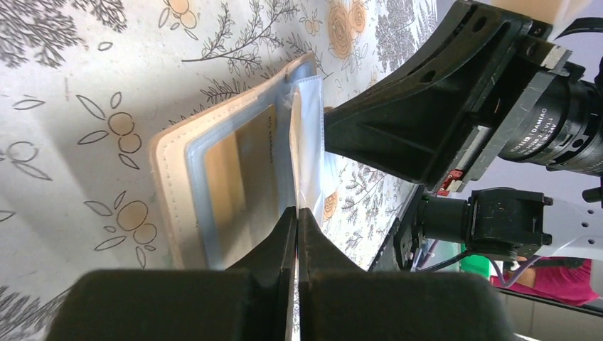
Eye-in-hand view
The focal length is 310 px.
**Question:** Compute the depth of the spot at [468, 217] in camera coordinates. Answer in millimeters.
**Answer:** 400 mm.

**Question:** What depth does the camera see the spot at [557, 141] at in millimeters?
**Answer:** 171 mm.

**Question:** Is distance camera to the spot at [492, 30] smaller than 60 mm? Reply YES or NO.
**Answer:** NO.

**Question:** The spot at [38, 39] — depth in millimeters?
**Answer:** 95 mm.

**Question:** Report the point-to-point distance between the spot at [492, 30] and the spot at [557, 141]. Answer in millimeters.
**Answer:** 79 mm.

**Question:** I want the one farther from the camera, the spot at [299, 214] or the spot at [455, 209].
**Answer:** The spot at [455, 209].

**Question:** distance camera the spot at [65, 59]
Answer in millimeters.
**Answer:** 101 mm.

**Question:** Not the pixel distance, the real one: how far is the spot at [299, 214] from the spot at [65, 59] in millimeters?
**Answer:** 100 mm.

